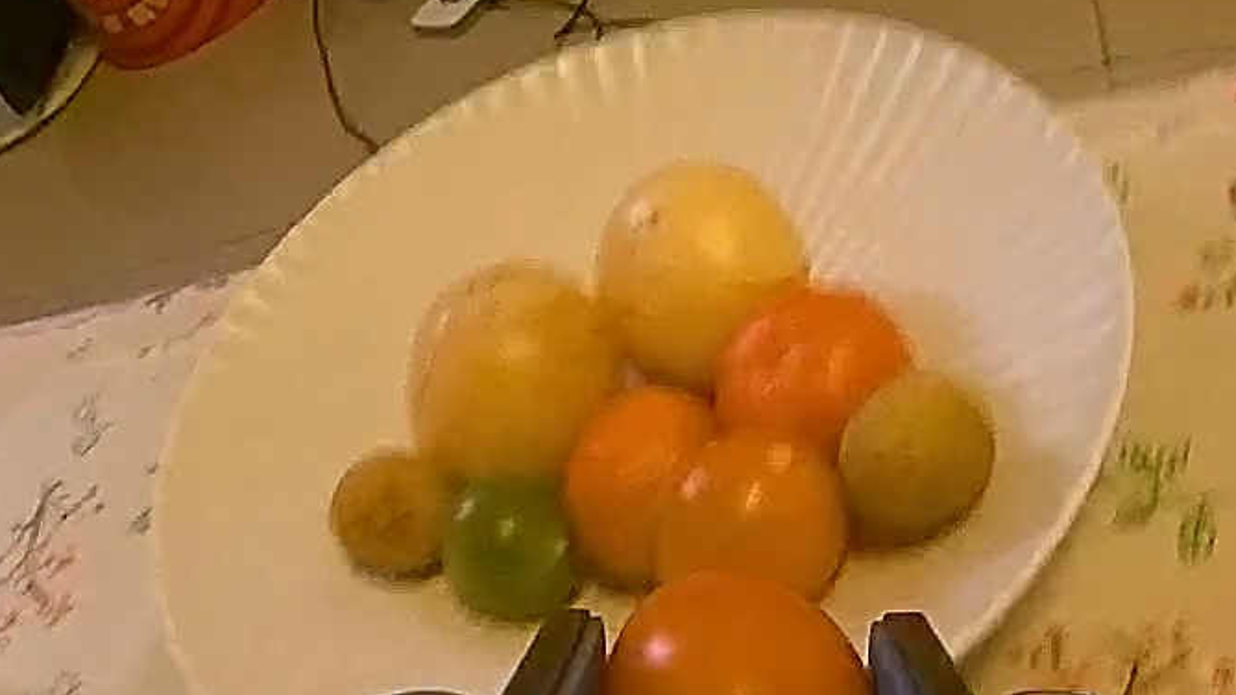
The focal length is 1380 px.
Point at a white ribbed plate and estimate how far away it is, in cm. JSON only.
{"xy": [935, 185], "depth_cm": 29.1}
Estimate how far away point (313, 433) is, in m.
0.30
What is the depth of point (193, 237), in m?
1.04
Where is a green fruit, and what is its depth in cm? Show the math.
Location: (505, 527)
Opposite edges: (497, 479), (517, 621)
Apparent size = √((517 − 497)² + (621 − 479)²) = 143 px
Actual size ≈ 2.8 cm
Distance = focal length × actual size / apparent size = 1380 × 2.8 / 143 = 27.0 cm
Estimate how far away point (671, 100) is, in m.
0.34
